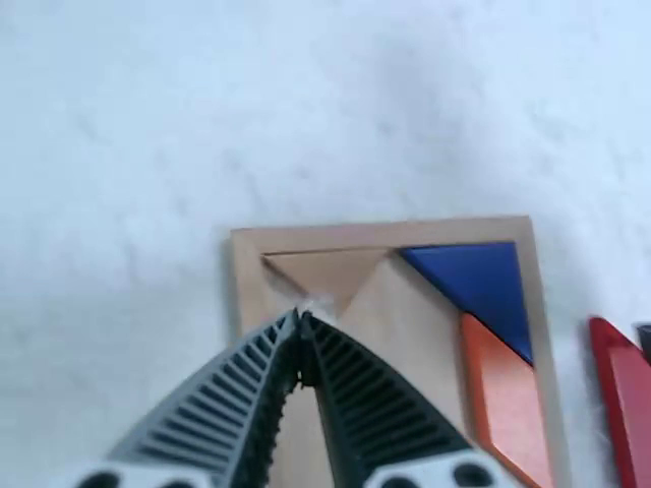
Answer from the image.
distance from camera to the tray seen at <242, 276>: 163 mm
larger camera distance the blue triangle seen at <473, 286> or the surface at <224, 385>: the blue triangle seen at <473, 286>
the surface at <535, 452> distance to camera: 173 mm
deeper object, the surface at <445, 55> vs the surface at <319, 245>: the surface at <445, 55>
the surface at <504, 405> z distance from camera: 172 mm
sensor-to-surface at <511, 401> distance: 173 mm
the surface at <16, 17> distance from lens: 164 mm
measured distance the tray seen at <242, 276> to the blue triangle seen at <473, 286>: 88 mm
